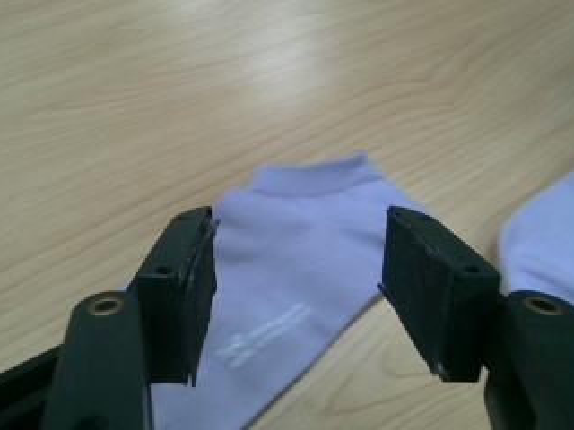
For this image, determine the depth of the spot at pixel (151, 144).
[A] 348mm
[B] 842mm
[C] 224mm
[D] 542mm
[C] 224mm
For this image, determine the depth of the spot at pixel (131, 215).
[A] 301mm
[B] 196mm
[B] 196mm
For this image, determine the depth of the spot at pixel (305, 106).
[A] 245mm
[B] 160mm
[A] 245mm
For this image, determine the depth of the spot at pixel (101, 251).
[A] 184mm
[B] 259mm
[A] 184mm
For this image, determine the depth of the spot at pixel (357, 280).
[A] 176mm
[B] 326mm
[A] 176mm
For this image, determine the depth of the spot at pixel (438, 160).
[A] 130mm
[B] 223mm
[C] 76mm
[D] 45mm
[B] 223mm
